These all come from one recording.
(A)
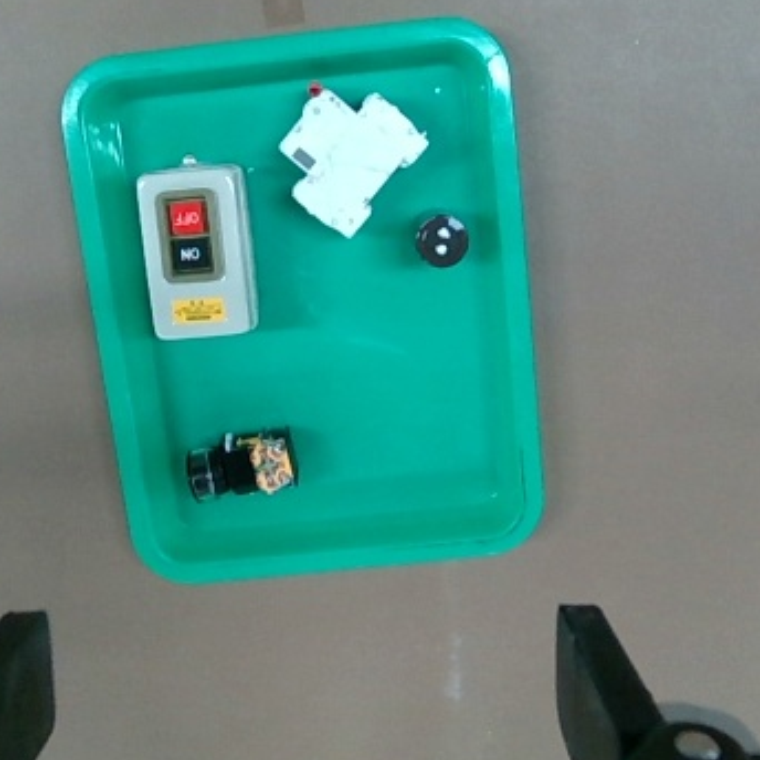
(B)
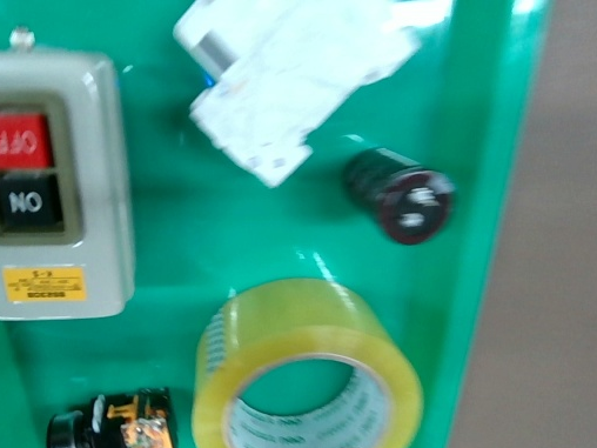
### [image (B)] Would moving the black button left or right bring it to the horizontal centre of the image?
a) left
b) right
a) left

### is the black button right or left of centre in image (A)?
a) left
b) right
a) left

